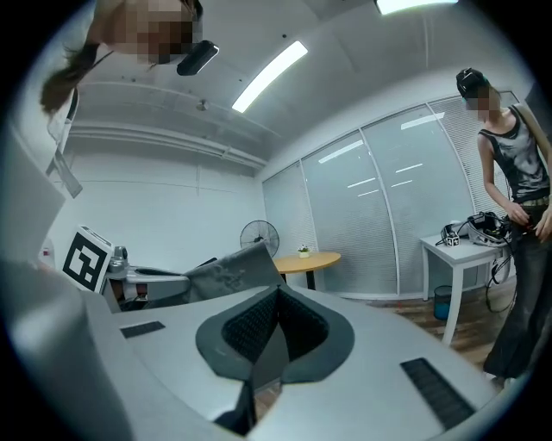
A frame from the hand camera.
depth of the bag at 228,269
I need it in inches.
8.4 inches

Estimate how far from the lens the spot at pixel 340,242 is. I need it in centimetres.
176.5 centimetres

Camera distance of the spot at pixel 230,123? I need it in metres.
2.295 metres

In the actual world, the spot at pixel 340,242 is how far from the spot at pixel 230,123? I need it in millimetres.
3116 millimetres

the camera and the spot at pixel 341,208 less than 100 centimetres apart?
no

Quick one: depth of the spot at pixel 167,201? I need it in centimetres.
176.4 centimetres

